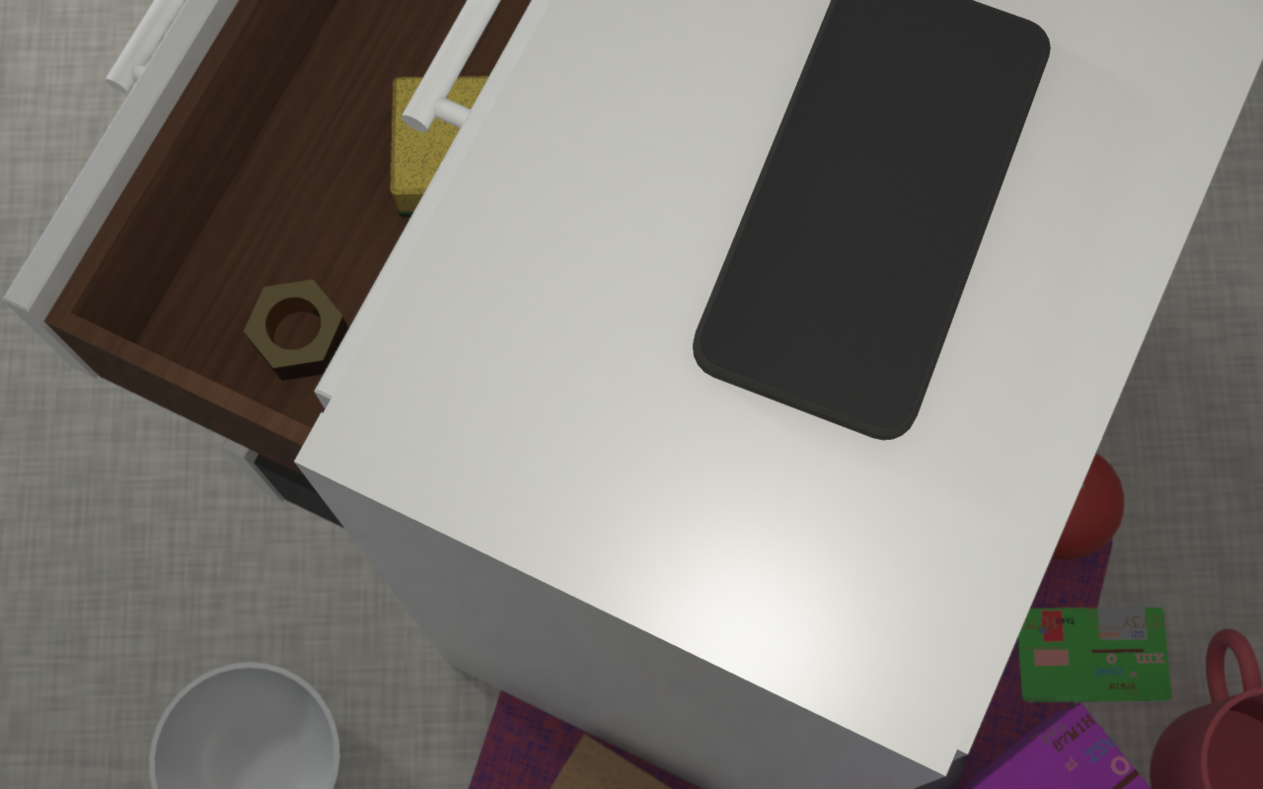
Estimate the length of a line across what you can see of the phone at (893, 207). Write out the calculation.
True size: about 7.4 cm
Edge pixels: (766, 159), (981, 240)
Size in the image = sqrt((981 - 766)^2 + (240 - 159)^2) = 230 px
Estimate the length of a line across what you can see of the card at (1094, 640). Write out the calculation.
True size: about 5.3 cm
Edge pixels: (1094, 607), (1095, 700)
Size in the image = sqrt((1095 - 1094)^2 + (700 - 607)^2) = 93 px
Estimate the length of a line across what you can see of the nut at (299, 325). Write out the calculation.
True size: about 3.8 cm
Edge pixels: (262, 356), (330, 301)
Size in the image = sqrt((330 - 262)^2 + (356 - 301)^2) = 87 px
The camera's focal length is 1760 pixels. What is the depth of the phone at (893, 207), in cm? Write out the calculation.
Depth = focal length * true size / size in the image = 1760 * 7.4 / 230 = 56.6 cm
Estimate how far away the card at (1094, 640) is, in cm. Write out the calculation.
Depth = focal length * true size / size in the image = 1760 * 5.3 / 93 = 100.3 cm
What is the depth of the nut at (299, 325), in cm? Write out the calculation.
Depth = focal length * true size / size in the image = 1760 * 3.8 / 87 = 76.9 cm
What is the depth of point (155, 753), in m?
0.974
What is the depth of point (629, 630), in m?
0.551
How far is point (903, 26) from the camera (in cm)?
58.3
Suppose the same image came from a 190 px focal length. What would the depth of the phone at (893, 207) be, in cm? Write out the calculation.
Depth = focal length * true size / size in the image = 190 * 7.4 / 230 = 6.1 cm
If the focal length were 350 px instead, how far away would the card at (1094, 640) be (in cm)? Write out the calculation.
Depth = focal length * true size / size in the image = 350 * 5.3 / 93 = 19.9 cm
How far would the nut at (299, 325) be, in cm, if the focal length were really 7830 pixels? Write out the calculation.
Depth = focal length * true size / size in the image = 7830 * 3.8 / 87 = 342.0 cm
